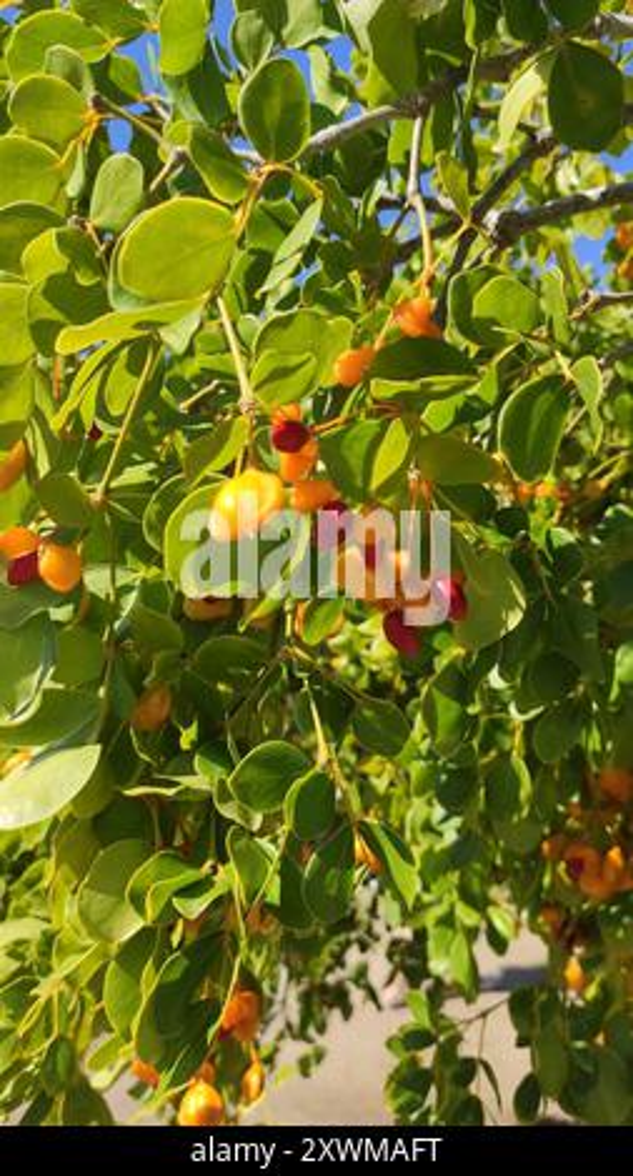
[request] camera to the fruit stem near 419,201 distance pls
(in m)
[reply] 0.35 m
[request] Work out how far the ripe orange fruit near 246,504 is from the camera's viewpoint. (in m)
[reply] 0.29 m
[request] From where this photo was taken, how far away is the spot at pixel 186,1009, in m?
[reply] 0.35 m
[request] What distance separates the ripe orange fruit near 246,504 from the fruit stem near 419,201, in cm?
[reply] 9 cm
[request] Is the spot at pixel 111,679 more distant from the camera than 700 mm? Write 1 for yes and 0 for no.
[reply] 0
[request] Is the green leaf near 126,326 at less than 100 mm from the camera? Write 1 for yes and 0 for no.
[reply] 0
